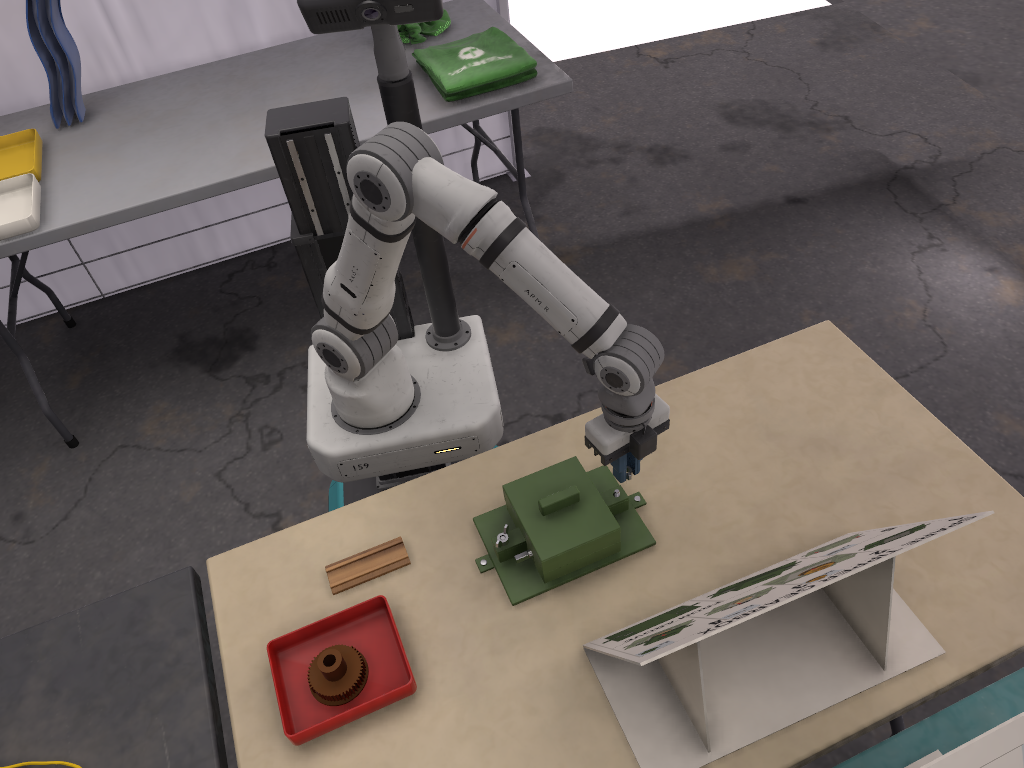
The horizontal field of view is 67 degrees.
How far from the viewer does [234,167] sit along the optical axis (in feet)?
6.600

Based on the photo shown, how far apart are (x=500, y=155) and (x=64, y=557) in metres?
1.796

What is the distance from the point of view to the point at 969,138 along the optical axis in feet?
10.179

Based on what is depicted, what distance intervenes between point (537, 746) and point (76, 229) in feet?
5.497

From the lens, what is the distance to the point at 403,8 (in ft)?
3.253

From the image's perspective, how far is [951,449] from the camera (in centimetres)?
120.7

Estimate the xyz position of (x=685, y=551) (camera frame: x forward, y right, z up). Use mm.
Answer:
(1129, 252, -243)

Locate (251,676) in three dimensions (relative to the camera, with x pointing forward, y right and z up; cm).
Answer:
(106.0, -35.5, -39.9)

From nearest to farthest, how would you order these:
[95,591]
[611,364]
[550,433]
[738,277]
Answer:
1. [611,364]
2. [550,433]
3. [95,591]
4. [738,277]

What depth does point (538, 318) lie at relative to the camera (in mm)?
2609

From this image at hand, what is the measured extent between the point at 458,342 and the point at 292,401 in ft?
3.706

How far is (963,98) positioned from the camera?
10.871ft

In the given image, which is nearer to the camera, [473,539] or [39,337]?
[473,539]

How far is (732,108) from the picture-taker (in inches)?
135.30

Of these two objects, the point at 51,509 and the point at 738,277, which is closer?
the point at 51,509

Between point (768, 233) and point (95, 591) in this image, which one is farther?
point (768, 233)

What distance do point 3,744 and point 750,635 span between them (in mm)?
998

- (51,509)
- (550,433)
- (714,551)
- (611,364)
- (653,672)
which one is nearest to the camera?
(611,364)

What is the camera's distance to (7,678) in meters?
1.091

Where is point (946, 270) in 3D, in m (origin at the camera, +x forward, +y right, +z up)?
(2.583, 1.443, 0.377)

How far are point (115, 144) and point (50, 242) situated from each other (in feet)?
1.334

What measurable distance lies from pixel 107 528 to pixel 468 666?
156.3 cm

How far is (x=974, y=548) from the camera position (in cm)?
109.0
